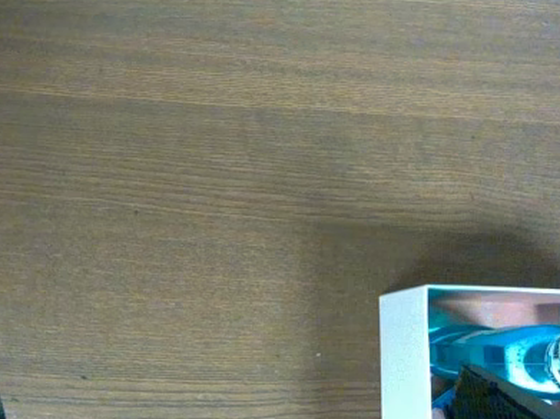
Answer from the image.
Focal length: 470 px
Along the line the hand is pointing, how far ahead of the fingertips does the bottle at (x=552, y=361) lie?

I'd say 10.9cm.

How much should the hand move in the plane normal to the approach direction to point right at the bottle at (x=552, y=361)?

Move the gripper 16.3cm to the right and 9.1cm down.

